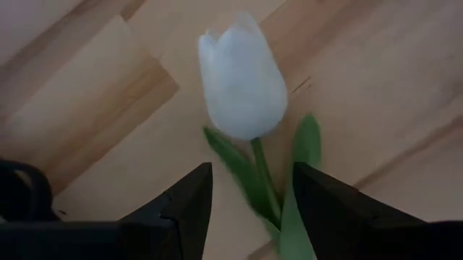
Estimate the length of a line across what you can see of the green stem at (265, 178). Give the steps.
True size ≈ 4.7 cm
Edges: (254, 138), (279, 223)
Size in the image = √((279 - 254)² + (223 - 138)²) = 89 px
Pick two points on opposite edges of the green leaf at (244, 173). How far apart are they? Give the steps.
True size ≈ 6.0 cm
Edges: (216, 131), (278, 225)
Size in the image = √((278 - 216)² + (225 - 131)²) = 113 px
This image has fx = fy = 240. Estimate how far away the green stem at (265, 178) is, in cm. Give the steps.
Depth = focal length × true size / size in the image = 240 × 4.7 / 89 = 12.7 cm
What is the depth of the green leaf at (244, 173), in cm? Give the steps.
Depth = focal length × true size / size in the image = 240 × 6.0 / 113 = 12.7 cm
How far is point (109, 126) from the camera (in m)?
0.122
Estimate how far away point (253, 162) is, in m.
0.123
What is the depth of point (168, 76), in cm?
11.7
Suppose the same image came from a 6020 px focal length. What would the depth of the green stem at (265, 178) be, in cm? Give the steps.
Depth = focal length × true size / size in the image = 6020 × 4.7 / 89 = 317.9 cm
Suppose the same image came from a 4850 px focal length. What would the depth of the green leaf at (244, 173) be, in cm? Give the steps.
Depth = focal length × true size / size in the image = 4850 × 6.0 / 113 = 257.5 cm
